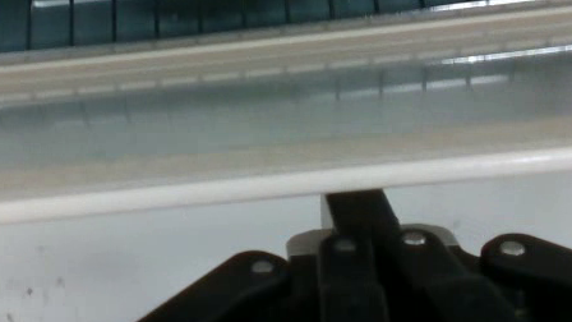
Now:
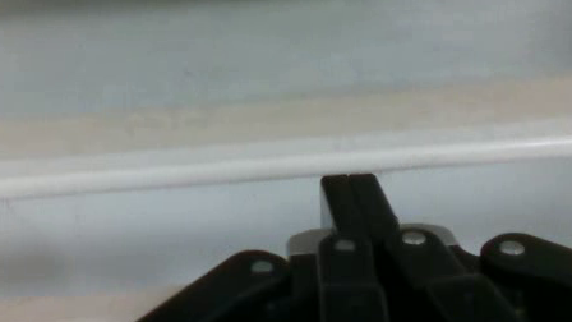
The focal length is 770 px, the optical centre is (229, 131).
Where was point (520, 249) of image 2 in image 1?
on the gripper
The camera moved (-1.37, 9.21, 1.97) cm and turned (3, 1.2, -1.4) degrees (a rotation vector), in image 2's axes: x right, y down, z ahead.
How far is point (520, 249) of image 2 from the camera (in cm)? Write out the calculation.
In image 1: it moves with the camera, so can't triangulate
Estimated depth: about 14.6 cm
